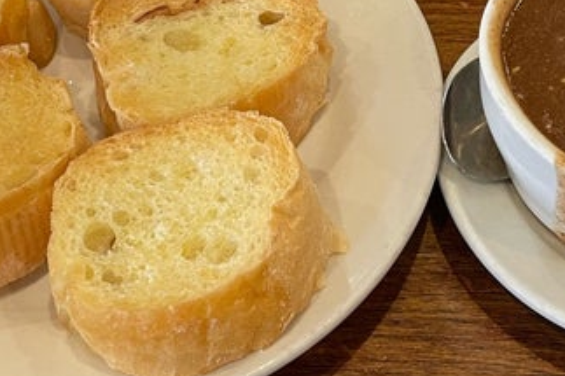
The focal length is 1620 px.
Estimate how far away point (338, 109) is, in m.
0.65
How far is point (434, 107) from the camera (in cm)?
63.4
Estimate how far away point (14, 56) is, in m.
0.65
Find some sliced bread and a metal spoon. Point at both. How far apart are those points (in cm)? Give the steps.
Sliced bread: at (188, 243), depth ≈ 58.6 cm
Metal spoon: at (467, 97), depth ≈ 63.7 cm
Gap across the image ≈ 11.6 cm
Depth gap = 63.7 - 58.6 = 5.1 cm
Total distance = √(gap across the image² + depth gap²) = √(11.6² + 5.1²) = 12.7 cm
